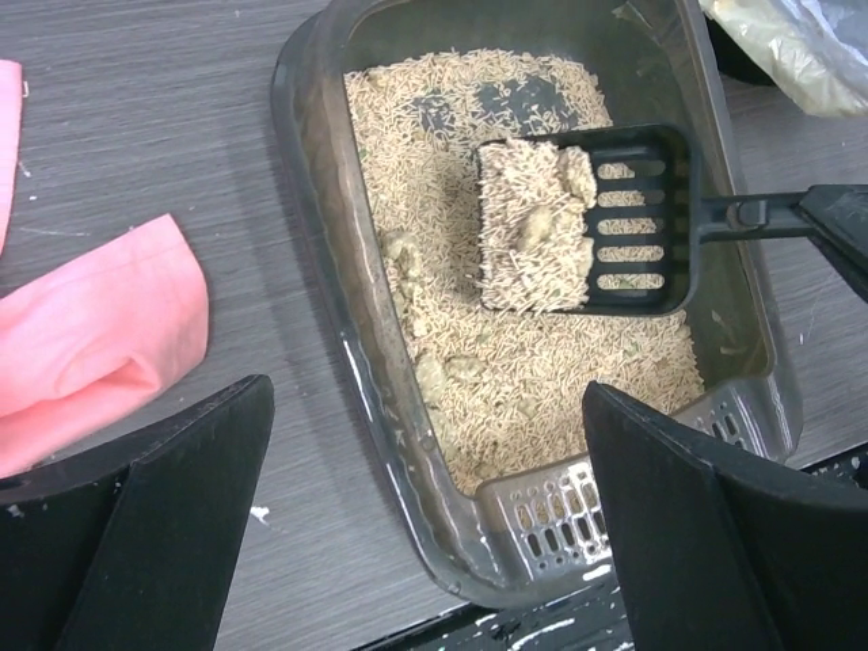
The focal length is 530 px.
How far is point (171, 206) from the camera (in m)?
0.323
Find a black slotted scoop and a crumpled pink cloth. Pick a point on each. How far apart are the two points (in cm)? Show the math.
Black slotted scoop: pixel (640, 217), depth: about 28.9 cm
Crumpled pink cloth: pixel (95, 339), depth: about 28.4 cm
Gap across the image: about 30.4 cm
Depth gap = 28.9 - 28.4 = 0.5 cm
Distance = sqrt(gap across the image^2 + depth gap^2) = sqrt(30.4^2 + 0.5^2) = 30.4 cm
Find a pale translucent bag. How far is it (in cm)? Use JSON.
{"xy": [800, 41], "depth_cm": 32.8}
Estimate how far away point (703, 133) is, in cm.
32.7
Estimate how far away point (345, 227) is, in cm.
25.4
